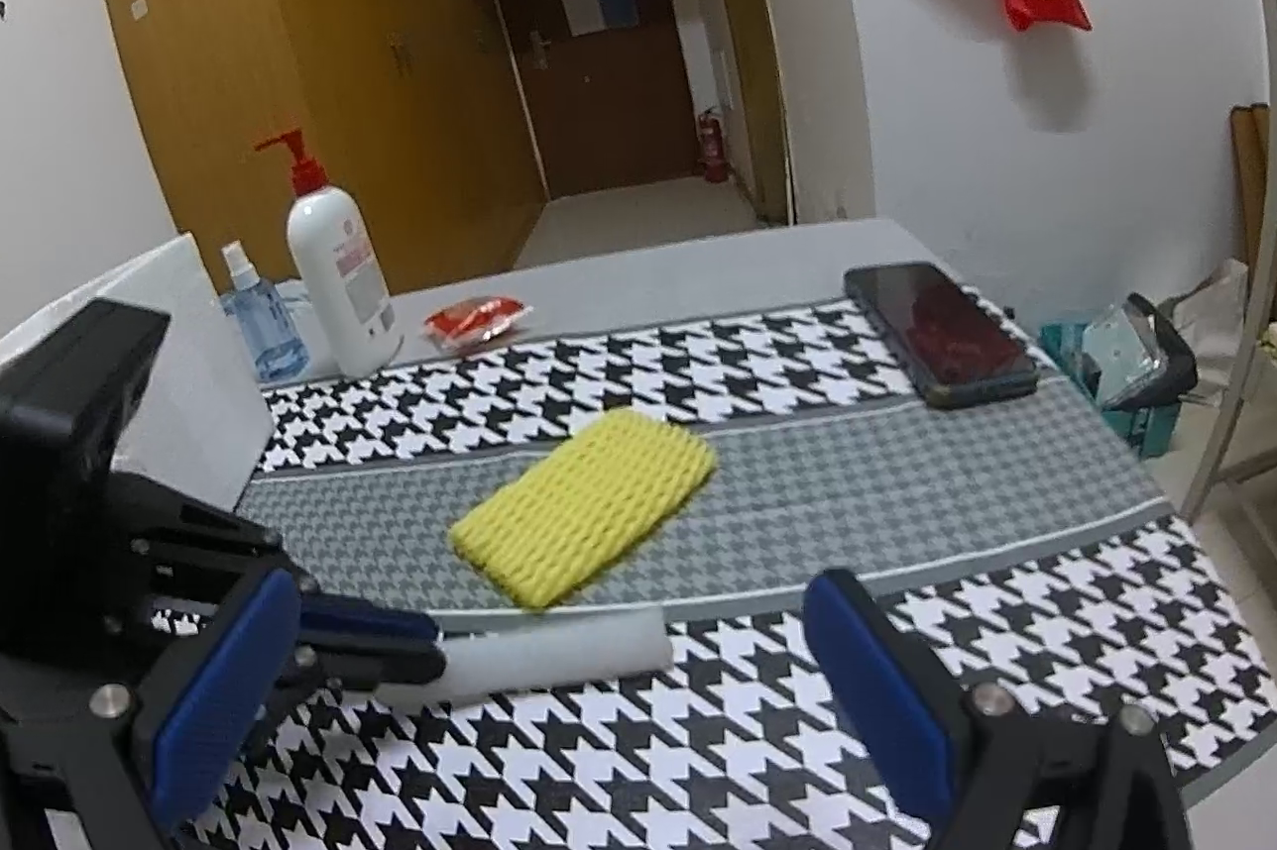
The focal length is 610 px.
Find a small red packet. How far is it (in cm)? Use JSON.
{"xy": [467, 323], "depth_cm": 43.8}
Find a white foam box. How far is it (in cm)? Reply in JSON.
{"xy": [197, 434], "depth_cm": 32.4}
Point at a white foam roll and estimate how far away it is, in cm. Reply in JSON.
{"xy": [555, 649], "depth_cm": 20.0}
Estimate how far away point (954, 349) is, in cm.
28.7
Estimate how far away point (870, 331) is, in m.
0.343
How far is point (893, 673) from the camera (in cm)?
7.2
